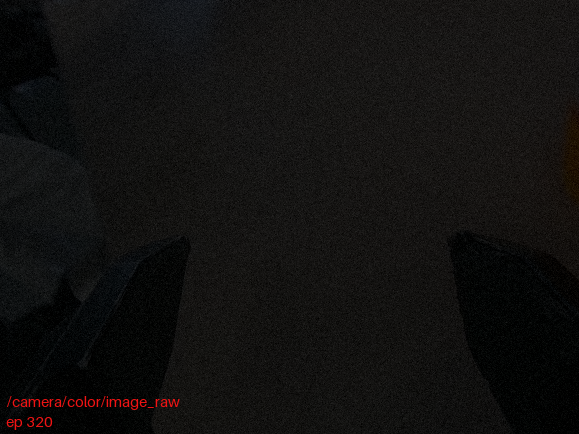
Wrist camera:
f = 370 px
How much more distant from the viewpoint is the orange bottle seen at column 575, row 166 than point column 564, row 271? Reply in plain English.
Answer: By about 1.8 inches.
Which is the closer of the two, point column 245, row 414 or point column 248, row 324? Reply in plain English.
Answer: That would be point column 245, row 414.
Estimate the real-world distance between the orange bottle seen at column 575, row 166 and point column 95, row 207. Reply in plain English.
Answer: 8.6 inches or so.
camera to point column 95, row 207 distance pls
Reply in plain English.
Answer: Point column 95, row 207 sits about 8.0 inches away.
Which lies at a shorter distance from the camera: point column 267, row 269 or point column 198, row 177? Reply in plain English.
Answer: The closer one is point column 267, row 269.
